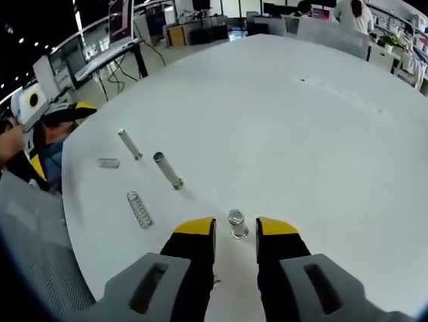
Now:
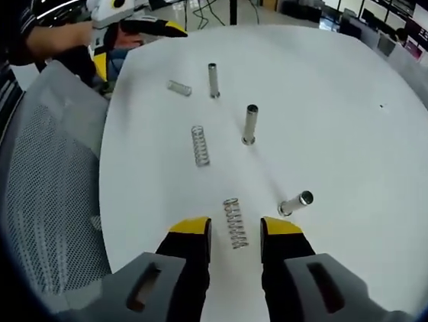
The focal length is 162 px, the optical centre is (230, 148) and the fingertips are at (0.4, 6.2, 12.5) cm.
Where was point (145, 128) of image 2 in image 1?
[94, 212]
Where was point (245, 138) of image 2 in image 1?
[174, 184]
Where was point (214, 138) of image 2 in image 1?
[149, 197]
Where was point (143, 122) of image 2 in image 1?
[92, 207]
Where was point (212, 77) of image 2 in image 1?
[128, 142]
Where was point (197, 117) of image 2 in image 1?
[130, 183]
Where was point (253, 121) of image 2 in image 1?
[168, 167]
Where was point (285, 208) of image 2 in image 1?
[236, 232]
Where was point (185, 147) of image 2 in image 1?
[128, 217]
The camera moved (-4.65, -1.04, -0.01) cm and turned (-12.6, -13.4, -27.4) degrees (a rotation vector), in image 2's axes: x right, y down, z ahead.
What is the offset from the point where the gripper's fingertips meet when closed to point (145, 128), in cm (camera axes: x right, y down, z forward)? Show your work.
Match in image 1: (94, 212)
Lens distortion: too large to triangulate
Depth by eye ~ 21.6 cm
Right of the camera ~ -12.7 cm
Down from the camera ~ -3.0 cm
Offset = (right, down, depth) - fingertips = (-12.7, -3.0, 21.6) - (0.4, 6.2, 12.5) = (-13.1, -9.2, 9.1) cm
Between the fingers? no
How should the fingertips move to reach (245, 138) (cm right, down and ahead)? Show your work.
Match in image 1: (174, 184)
Lens distortion: too large to triangulate
Depth by eye ~ 19.4 cm
Right of the camera = (x - centre x) * depth / focal length = (245 - 230) * 19.4 / 162 = 1.8 cm
Down from the camera = (y - centre y) * depth / focal length = (138 - 148) * 19.4 / 162 = -1.2 cm
Offset = (right, down, depth) - fingertips = (1.8, -1.2, 19.4) - (0.4, 6.2, 12.5) = (1.4, -7.4, 6.9) cm
Between the fingers? no
